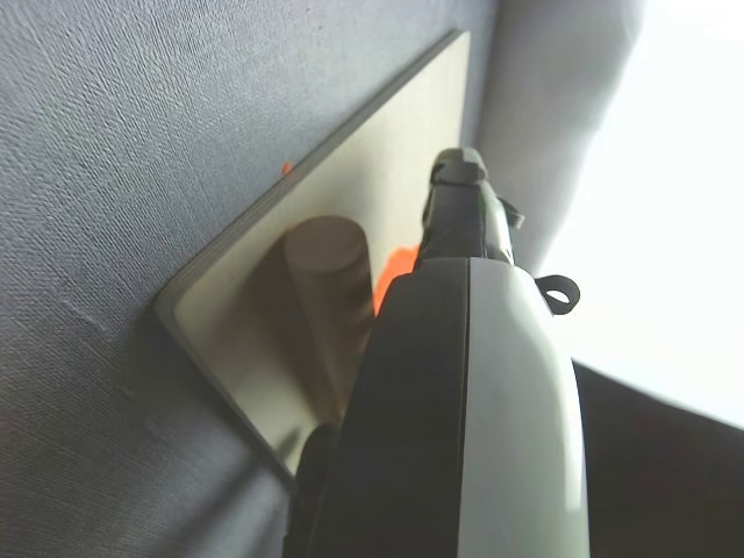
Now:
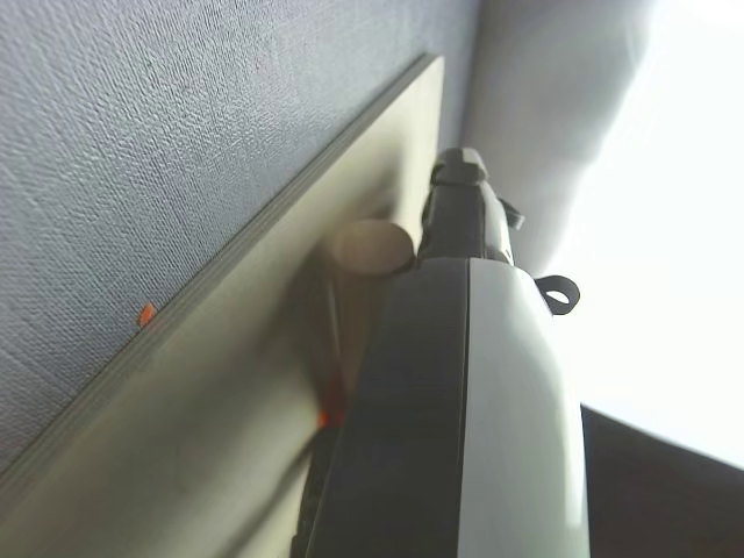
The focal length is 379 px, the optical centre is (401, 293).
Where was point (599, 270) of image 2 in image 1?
[607, 232]
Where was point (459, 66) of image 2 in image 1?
[482, 45]
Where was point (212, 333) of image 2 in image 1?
[323, 195]
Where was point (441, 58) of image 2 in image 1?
[466, 33]
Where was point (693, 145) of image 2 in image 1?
[686, 112]
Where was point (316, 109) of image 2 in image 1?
[385, 60]
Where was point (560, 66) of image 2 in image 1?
[568, 45]
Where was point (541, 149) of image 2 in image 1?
[552, 118]
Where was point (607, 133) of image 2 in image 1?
[609, 102]
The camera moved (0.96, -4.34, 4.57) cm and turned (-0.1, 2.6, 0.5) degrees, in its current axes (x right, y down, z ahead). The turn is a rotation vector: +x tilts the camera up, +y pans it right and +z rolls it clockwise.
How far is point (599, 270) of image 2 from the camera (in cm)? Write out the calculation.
Match in image 1: (607, 232)
Lens distortion: small
Without the rotation = (607, 232) rotated by (0.1, -2.6, -0.5) degrees = (585, 231)
Parallax in y = 231 - 270 = -39 px
Pixels from centre = 231 - 293 = -62 px
Depth = (focal length * move down - pixels from centre * move ahead) / parallax = (379 * (-4.34) - (-62) * 4.57) / (-39) = (-1644.86 - (-283.34)) / (-39) = -1361.52 / (-39) = 34.9 cm
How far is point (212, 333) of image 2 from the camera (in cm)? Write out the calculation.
Match in image 1: (323, 195)
Lens distortion: small
Without the rotation = (323, 195) rotated by (0.1, -2.6, -0.5) degrees = (304, 194)
Parallax in y = 194 - 333 = -139 px
Pixels from centre = 194 - 293 = -99 px
Depth = (focal length * move down - pixels from centre * move ahead) / parallax = (379 * (-4.34) - (-99) * 4.57) / (-139) = (-1644.86 - (-452.43)) / (-139) = -1192.43 / (-139) = 8.6 cm
